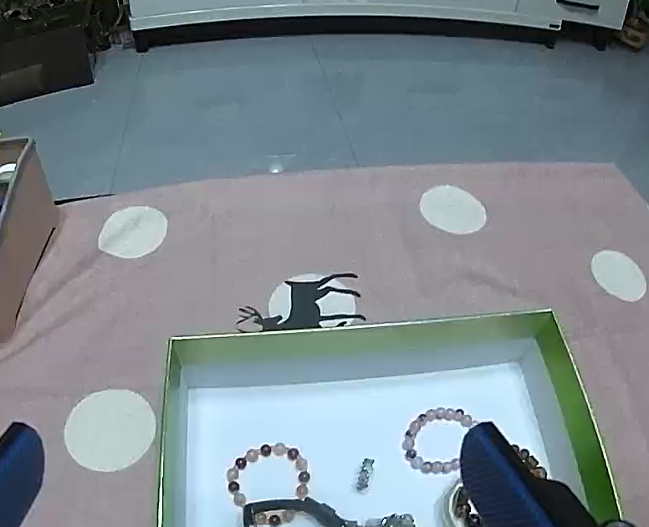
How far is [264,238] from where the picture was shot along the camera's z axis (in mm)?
481

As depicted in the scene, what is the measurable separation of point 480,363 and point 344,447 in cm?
12.8

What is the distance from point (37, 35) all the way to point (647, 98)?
89.85 inches

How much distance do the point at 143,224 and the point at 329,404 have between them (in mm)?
256

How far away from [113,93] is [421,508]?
5.037 ft

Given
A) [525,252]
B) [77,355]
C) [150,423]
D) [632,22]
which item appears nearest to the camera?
[150,423]

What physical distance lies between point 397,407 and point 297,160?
3.215 ft

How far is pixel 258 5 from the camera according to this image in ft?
5.24

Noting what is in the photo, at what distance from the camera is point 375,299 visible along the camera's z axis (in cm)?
44.3

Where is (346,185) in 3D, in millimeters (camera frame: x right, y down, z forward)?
(24, -81, 533)

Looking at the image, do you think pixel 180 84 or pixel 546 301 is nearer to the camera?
pixel 546 301

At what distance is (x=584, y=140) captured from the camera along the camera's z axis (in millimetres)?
1452

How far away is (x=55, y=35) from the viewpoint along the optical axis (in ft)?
4.44

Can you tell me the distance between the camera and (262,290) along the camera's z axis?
441 mm

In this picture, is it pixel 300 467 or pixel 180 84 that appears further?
pixel 180 84

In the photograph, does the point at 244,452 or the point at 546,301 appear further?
the point at 546,301

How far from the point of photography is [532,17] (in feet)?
5.82

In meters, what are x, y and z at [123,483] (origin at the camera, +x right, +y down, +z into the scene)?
(-0.138, 0.156, 0.318)

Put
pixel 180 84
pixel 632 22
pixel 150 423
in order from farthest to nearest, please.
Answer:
pixel 632 22
pixel 180 84
pixel 150 423

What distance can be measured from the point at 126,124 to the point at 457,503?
1.35 metres

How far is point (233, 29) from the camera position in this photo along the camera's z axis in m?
1.70

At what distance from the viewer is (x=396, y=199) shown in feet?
1.73

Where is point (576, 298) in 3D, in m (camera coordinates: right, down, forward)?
(0.247, 0.031, 0.457)
